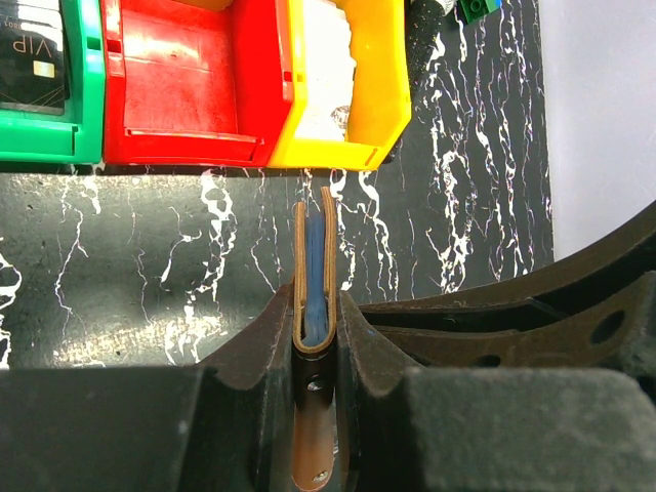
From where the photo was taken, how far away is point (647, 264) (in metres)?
0.09

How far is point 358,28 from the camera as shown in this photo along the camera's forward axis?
0.38 meters

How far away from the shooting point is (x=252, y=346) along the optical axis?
0.290 feet

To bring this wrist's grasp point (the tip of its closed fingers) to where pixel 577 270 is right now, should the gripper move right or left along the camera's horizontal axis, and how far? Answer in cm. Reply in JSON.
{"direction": "right", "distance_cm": 6.9}

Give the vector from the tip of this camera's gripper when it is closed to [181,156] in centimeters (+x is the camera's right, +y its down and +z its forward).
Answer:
(-9.6, -8.4, 13.4)

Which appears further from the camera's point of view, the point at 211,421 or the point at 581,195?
the point at 581,195

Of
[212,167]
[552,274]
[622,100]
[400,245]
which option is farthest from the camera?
[622,100]

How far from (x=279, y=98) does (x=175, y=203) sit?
0.12 m

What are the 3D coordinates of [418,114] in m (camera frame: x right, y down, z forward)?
(0.116, -0.160, 0.475)

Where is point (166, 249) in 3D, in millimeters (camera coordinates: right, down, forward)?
(-121, 0, 314)

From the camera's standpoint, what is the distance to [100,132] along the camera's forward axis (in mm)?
243

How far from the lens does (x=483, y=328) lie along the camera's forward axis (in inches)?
4.88

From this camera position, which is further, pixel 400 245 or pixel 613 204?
pixel 613 204

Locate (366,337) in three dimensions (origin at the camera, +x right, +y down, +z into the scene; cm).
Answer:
(1.1, 2.1, 9.5)

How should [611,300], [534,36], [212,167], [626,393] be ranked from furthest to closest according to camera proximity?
1. [534,36]
2. [212,167]
3. [611,300]
4. [626,393]

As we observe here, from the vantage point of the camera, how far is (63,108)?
0.27 m

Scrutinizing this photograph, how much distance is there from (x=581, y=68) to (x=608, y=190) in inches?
7.64

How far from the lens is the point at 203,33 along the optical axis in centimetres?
32.4

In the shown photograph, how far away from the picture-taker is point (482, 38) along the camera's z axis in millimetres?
544

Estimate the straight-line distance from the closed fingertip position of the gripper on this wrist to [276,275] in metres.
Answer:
0.22

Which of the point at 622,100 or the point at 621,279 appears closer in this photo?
the point at 621,279

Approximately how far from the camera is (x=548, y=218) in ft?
2.14

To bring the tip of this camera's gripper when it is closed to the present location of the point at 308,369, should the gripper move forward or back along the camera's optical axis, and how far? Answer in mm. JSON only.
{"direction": "back", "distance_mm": 42}

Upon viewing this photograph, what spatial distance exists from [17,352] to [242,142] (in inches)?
8.17

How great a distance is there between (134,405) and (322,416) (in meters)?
0.09

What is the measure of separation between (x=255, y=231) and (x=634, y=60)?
599 mm

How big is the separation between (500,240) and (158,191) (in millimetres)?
469
